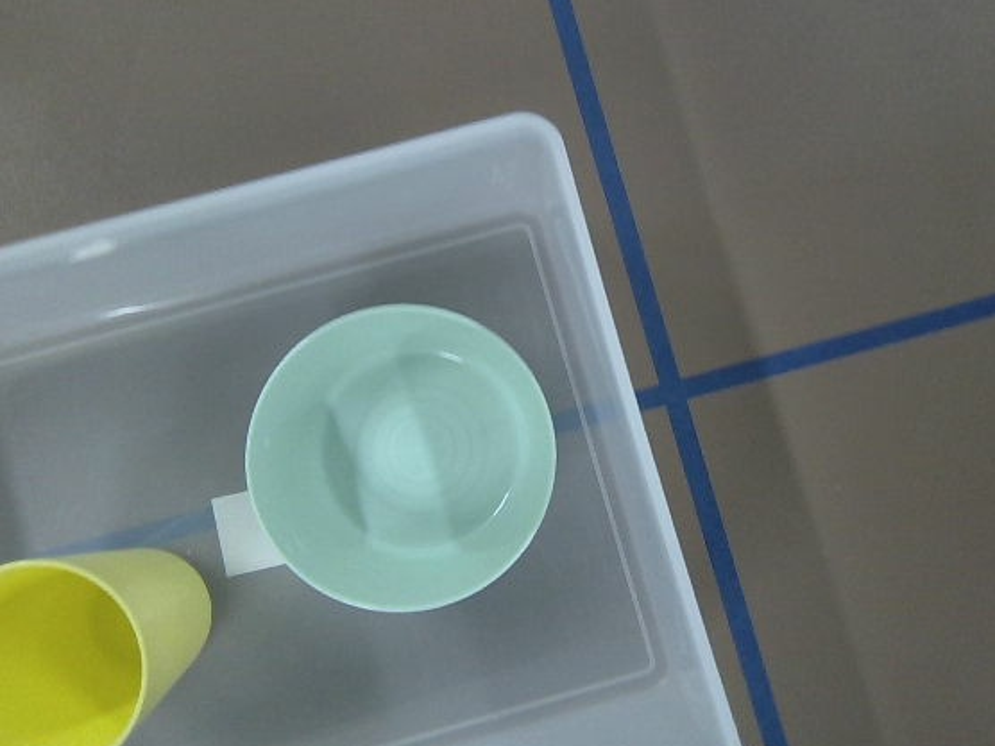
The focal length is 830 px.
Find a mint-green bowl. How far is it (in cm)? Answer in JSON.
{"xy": [403, 446], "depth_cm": 36.4}
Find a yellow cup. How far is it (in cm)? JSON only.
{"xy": [101, 628], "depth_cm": 34.6}
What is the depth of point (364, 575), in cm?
33.2
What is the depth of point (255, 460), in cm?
32.4
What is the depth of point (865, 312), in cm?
37.8
